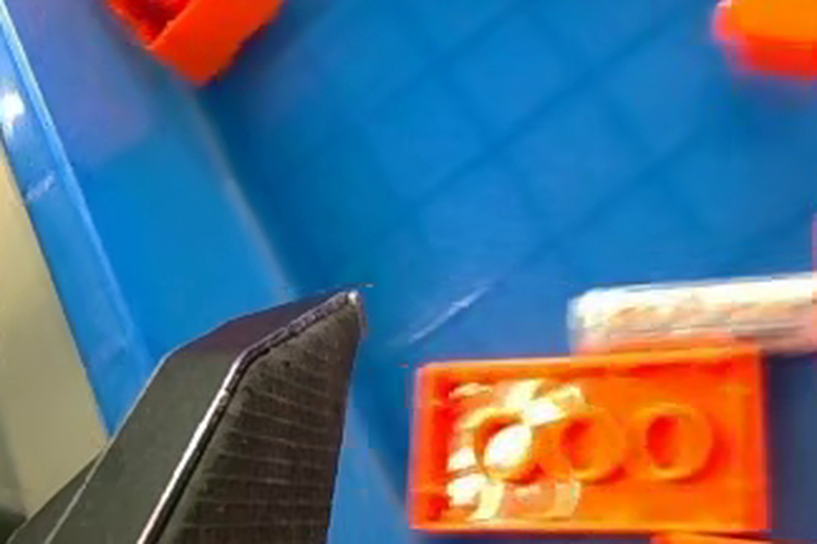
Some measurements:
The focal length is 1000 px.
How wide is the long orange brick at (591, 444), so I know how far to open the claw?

30 millimetres

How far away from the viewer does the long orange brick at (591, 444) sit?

171 millimetres

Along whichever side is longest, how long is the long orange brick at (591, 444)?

61 millimetres

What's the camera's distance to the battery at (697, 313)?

171 millimetres

